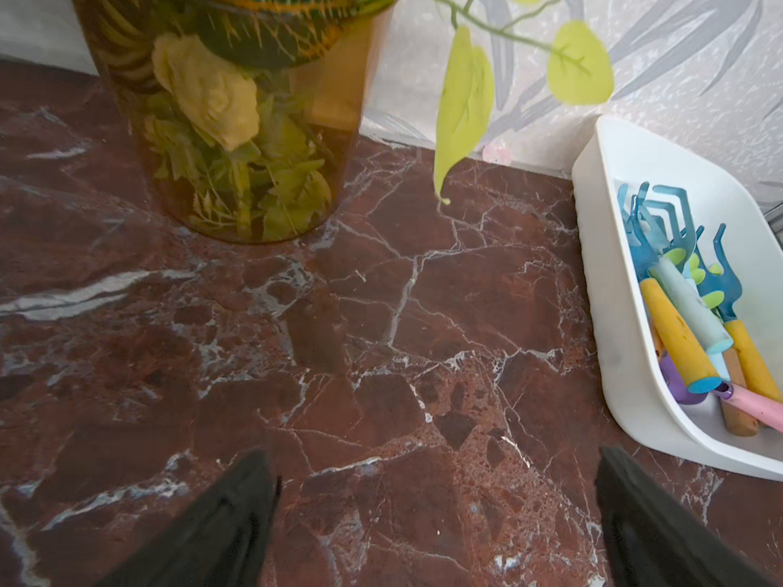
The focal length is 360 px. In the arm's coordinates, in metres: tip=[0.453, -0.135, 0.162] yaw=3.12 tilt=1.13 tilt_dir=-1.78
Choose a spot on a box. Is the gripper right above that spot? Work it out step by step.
Box: at (611, 334)
Going straight down, the gripper lands at: (342, 507)
Error right in the picture ~ 0.202 m
Error up in the picture ~ 0.116 m
Picture right, in the arm's axes = (cos(yaw), sin(yaw)) = (cos(3.12), sin(3.12)) = (-1.000, 0.022)
Picture up, in the arm's axes = (-sin(yaw), cos(yaw)) = (-0.022, -1.000)
Move = error right * picture right + error up * picture up = 0.202 * (-1.000, 0.022) + 0.116 * (-0.022, -1.000) = (-0.205, -0.112) m
Target = tip + move = (0.453, -0.135) + (-0.205, -0.112) = (0.248, -0.247) m
Length of the move = sqrt((-0.205)**2 + (-0.112)**2) = 0.234 m
Lined up (within 0.02 m)? 0.234 >= 0.02, so no
